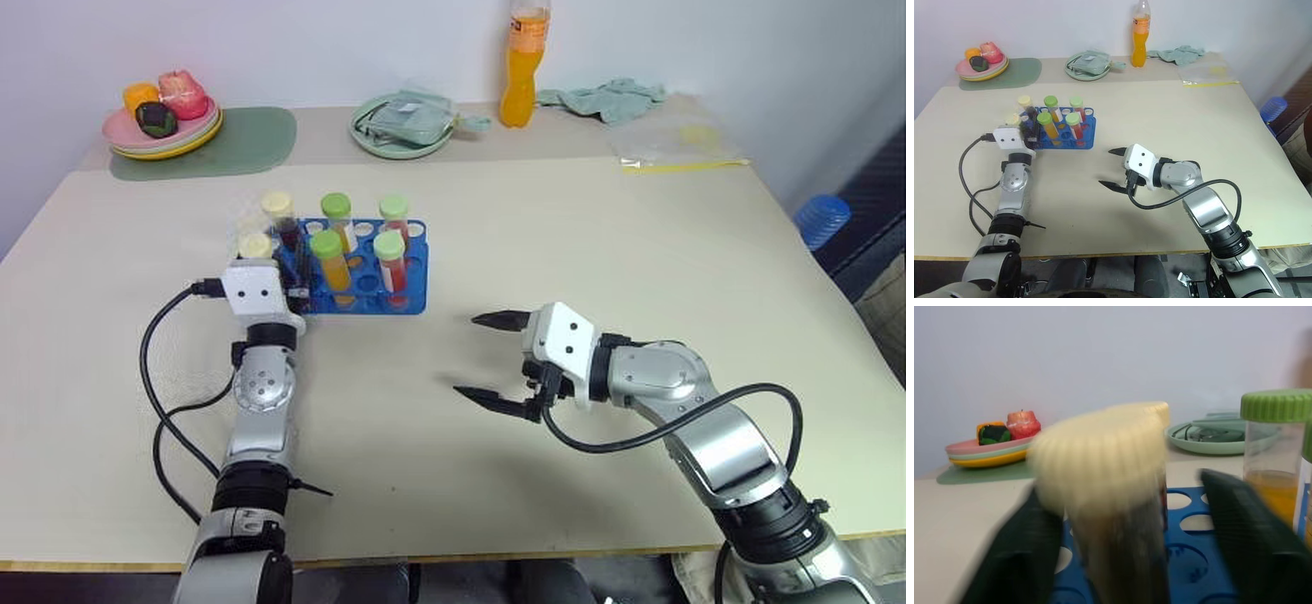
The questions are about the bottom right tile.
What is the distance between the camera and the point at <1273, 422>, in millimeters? Close to 113 mm.
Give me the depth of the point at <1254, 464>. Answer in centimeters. Looks like 12.7 cm.
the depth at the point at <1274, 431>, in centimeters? 11.4 cm or so.
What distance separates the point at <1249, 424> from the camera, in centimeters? That's 12.3 cm.
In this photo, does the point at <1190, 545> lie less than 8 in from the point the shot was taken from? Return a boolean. True
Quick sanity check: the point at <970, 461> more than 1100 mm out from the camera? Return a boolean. False
